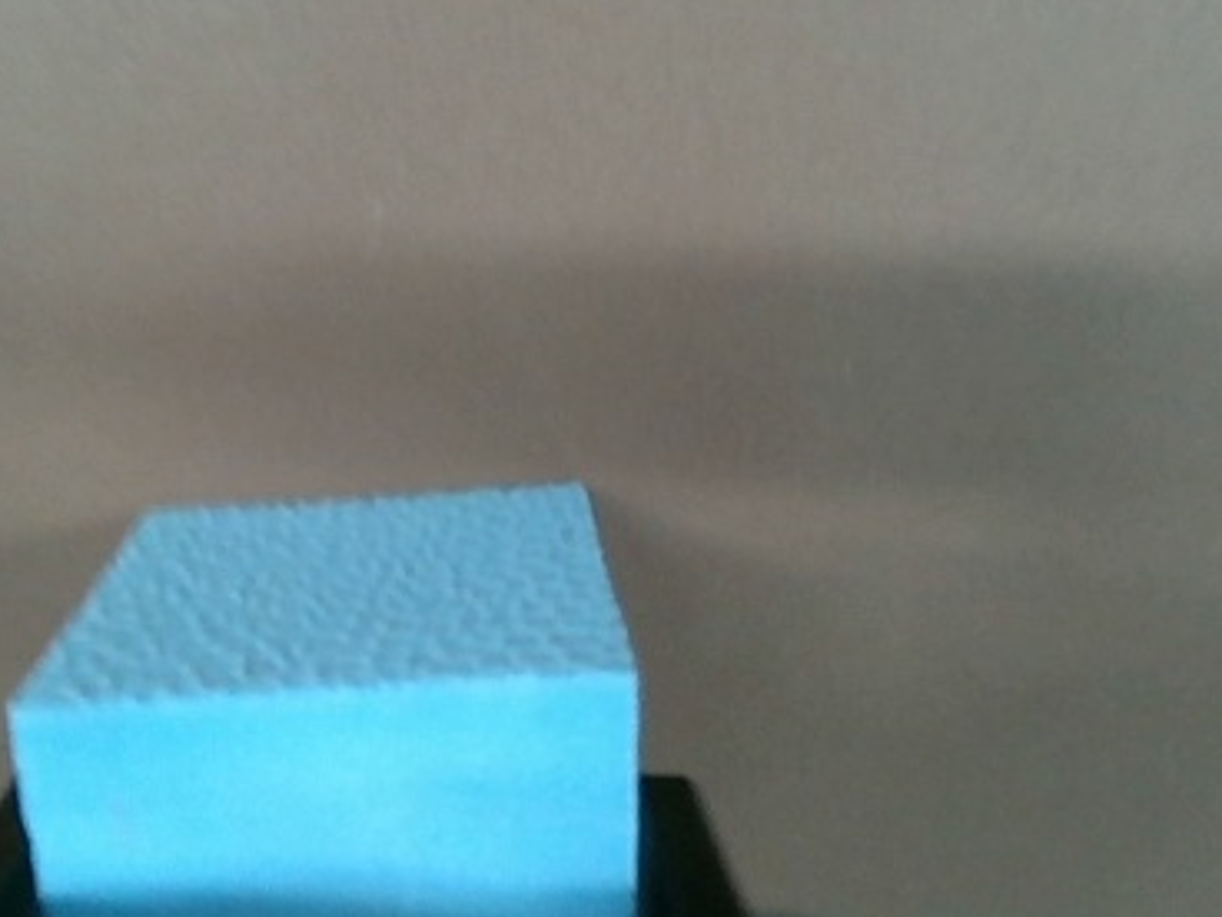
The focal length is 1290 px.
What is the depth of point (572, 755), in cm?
12.2
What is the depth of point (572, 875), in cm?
12.5
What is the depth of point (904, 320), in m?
0.17
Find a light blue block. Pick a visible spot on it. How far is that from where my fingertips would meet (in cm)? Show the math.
Where the fingertips would meet: pixel (365, 832), depth ≈ 16.4 cm
Light blue block: pixel (327, 739), depth ≈ 12.1 cm
Forward = object depth − fingertip depth = 12.1 − 16.4 = -4.3 cm
Right of the fingertips ≈ -0.1 cm
Down from the fingertips ≈ -2.4 cm
Distance = √(forward² + right² + down²) = √((-4.3)² + (-0.1)² + (-2.4)²) = 4.9 cm
